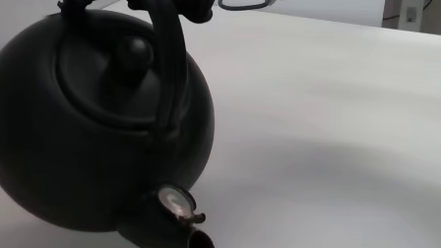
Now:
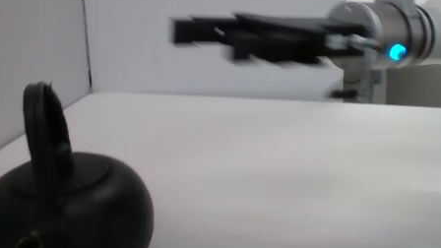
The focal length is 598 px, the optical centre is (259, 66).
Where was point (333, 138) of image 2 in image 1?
[369, 58]
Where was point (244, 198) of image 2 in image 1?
[279, 104]
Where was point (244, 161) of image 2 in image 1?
[280, 72]
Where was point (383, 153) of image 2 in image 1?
[420, 76]
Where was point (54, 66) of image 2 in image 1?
out of view
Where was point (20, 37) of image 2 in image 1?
out of view
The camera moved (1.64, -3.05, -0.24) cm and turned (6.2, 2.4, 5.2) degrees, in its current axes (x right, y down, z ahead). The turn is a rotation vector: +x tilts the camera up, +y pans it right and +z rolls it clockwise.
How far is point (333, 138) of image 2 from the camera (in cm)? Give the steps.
Match in image 1: (369, 58)
Lens distortion: small
Without the rotation = (369, 58) rotated by (-6.2, -2.4, -5.2) degrees = (345, 114)
Parallax in y = 114 − 138 = -24 px
Pixels from centre = 114 − 66 = 48 px
Depth = (focal length × move down − pixels from centre × move ahead) / parallax = (598 × (-3.05) − 48 × (-0.24)) / (-24) = (-1823.9 − (-11.52)) / (-24) = -1812.38 / (-24) = 75.5 cm
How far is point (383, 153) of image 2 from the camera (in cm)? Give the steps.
Match in image 1: (420, 76)
Lens distortion: small
Without the rotation = (420, 76) rotated by (-6.2, -2.4, -5.2) degrees = (398, 127)
Parallax in y = 127 − 153 = -26 px
Pixels from centre = 127 − 66 = 61 px
Depth = (focal length × move down − pixels from centre × move ahead) / parallax = (598 × (-3.05) − 61 × (-0.24)) / (-26) = (-1823.9 − (-14.64)) / (-26) = -1809.26 / (-26) = 69.6 cm
